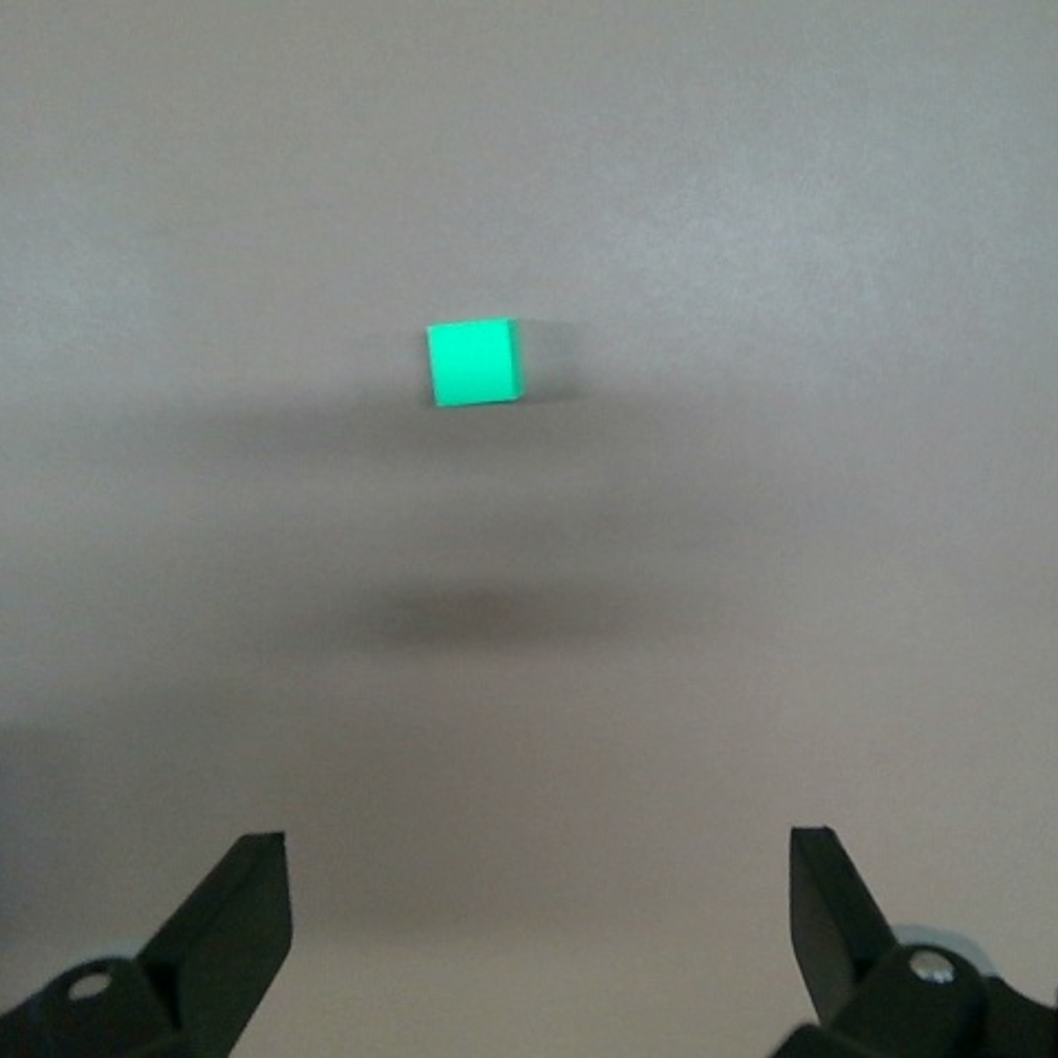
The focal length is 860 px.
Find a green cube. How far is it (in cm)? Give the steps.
Location: (474, 358)
Edge pixels: (430, 367), (518, 359)
Apparent size = √((518 − 430)² + (367 − 359)²) = 88 px
Physical size ≈ 3.8 cm
Depth = focal length × physical size ÷ apparent size = 860 × 3.8 ÷ 88 = 37.1 cm
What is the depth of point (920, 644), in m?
0.42
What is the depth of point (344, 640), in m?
0.44
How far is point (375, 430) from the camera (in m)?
0.41
